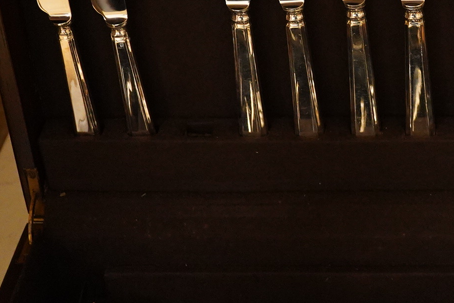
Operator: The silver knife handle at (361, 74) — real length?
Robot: 8.9 centimeters
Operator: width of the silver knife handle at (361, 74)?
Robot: 1.5 centimeters
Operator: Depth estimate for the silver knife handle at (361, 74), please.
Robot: 90.3 centimeters
